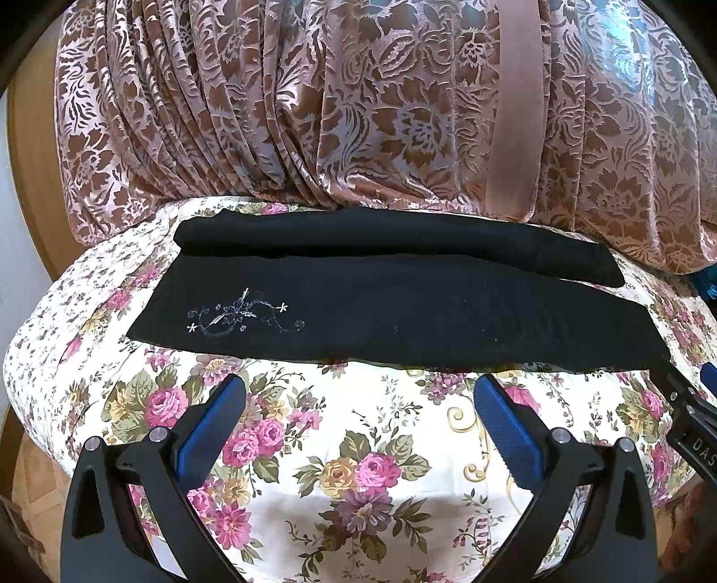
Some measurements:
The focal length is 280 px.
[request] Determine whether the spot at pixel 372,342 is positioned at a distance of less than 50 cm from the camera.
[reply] yes
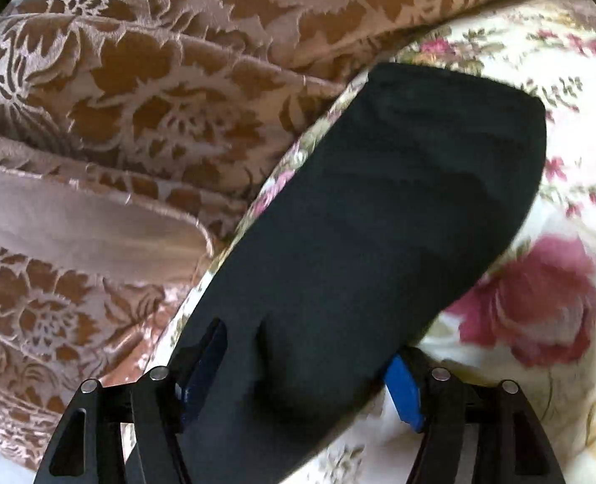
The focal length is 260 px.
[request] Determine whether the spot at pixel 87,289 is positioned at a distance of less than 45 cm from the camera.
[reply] yes
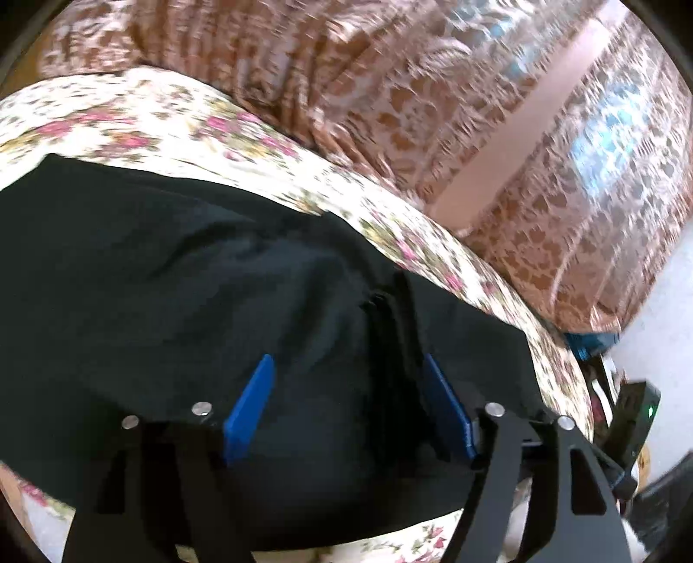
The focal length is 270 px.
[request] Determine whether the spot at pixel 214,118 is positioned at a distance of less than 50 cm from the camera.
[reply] yes
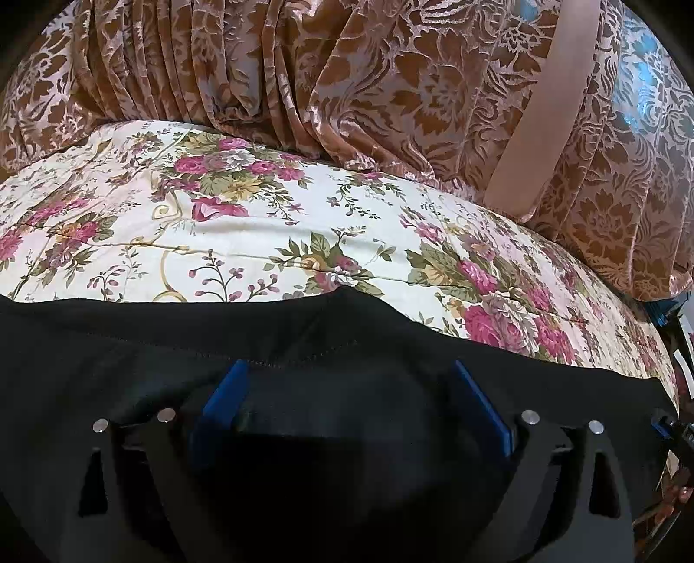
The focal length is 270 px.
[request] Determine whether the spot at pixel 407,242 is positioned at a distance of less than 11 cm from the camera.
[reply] no
